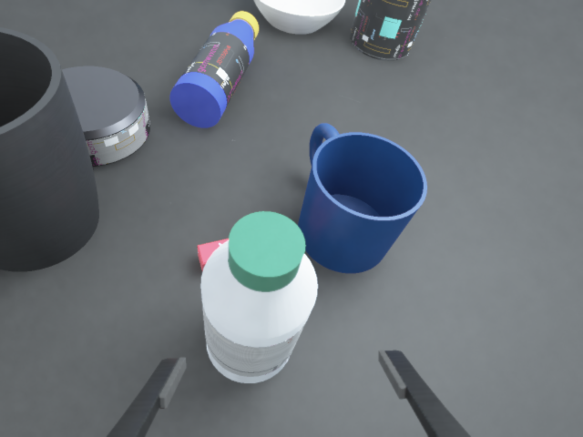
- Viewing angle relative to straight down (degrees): 37°
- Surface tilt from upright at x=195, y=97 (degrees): 0°
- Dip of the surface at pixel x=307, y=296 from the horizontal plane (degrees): 58°
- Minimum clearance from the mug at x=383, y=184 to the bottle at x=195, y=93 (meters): 0.08 meters
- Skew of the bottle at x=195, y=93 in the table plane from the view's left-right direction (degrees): 77°
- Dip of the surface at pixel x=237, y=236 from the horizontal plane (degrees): 0°
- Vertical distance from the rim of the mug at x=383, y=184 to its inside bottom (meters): 0.06 meters
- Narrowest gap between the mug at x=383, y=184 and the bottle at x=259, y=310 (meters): 0.04 meters
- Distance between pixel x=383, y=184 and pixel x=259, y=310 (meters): 0.16 meters
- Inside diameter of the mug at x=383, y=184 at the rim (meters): 0.07 meters
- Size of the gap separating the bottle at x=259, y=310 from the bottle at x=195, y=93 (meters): 0.16 meters
